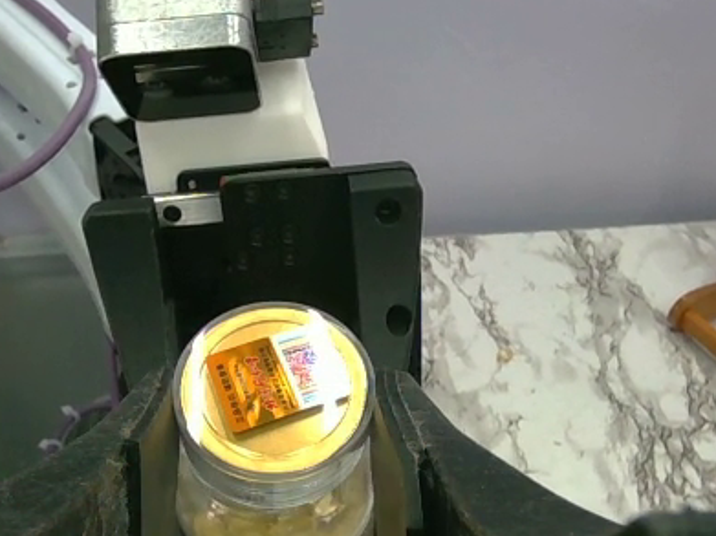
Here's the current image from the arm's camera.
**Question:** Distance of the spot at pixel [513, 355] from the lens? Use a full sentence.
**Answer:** In camera coordinates, the spot at pixel [513, 355] has a depth of 65.4 cm.

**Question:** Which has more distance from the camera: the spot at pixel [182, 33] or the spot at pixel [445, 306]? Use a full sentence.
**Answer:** Between the spot at pixel [445, 306] and the spot at pixel [182, 33], the more distant from the lens is the spot at pixel [445, 306].

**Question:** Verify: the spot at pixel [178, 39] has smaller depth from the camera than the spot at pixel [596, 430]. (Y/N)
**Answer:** Y

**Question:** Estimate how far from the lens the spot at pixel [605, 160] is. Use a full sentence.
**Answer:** From the viewpoint of this photo, the spot at pixel [605, 160] is 79.7 cm away.

